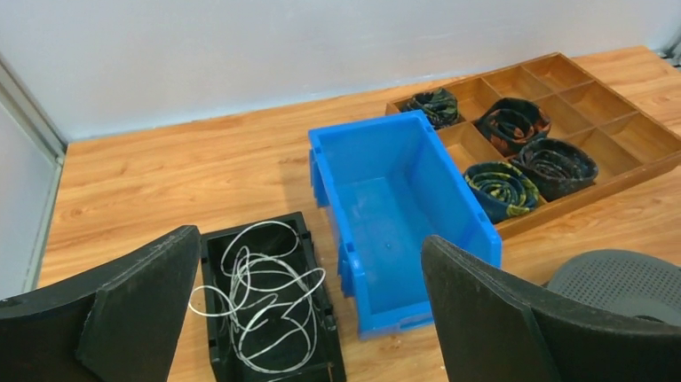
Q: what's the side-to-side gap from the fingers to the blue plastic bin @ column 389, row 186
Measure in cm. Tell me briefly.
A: 10.8 centimeters to the right, approximately.
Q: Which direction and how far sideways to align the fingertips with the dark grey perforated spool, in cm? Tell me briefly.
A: 32.4 centimeters to the right.
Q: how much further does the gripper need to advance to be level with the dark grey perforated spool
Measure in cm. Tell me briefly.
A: Close to 10.4 centimeters.
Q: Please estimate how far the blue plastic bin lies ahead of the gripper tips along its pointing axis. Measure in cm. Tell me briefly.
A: 28.2 centimeters in the pointing direction.
